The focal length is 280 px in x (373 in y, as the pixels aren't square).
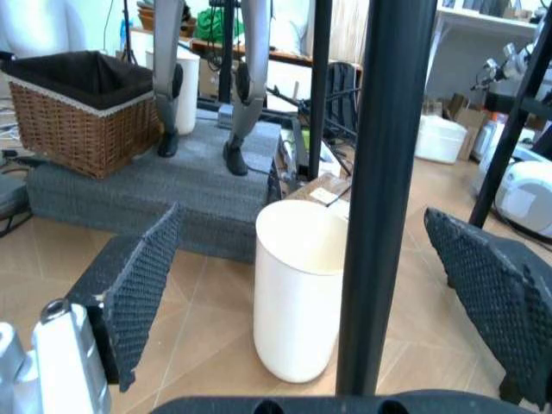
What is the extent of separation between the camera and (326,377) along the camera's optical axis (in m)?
0.643

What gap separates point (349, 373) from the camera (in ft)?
0.946

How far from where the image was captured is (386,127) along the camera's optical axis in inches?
8.54

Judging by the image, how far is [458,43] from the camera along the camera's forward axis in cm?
217.2

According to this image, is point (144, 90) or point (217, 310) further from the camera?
point (144, 90)

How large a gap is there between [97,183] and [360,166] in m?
0.941

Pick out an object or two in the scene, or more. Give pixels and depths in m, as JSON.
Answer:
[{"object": "leg", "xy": [379, 198], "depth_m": 0.232}, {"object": "cream bucket", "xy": [301, 294], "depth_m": 0.519}]

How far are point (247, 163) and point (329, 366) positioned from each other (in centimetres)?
73.1

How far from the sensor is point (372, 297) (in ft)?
0.839

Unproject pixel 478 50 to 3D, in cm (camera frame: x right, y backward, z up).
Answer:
(161.9, -218.3, 93.6)

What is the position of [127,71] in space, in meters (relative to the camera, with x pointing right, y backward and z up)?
(-0.621, -1.183, 0.440)

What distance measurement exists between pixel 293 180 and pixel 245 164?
0.769 feet

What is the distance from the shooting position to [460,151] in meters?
2.194

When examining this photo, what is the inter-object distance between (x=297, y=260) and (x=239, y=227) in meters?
0.242

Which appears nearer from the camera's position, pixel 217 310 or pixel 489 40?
pixel 217 310

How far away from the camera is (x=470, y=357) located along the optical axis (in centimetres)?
75.4

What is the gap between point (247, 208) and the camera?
36.73 inches

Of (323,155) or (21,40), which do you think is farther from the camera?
(21,40)
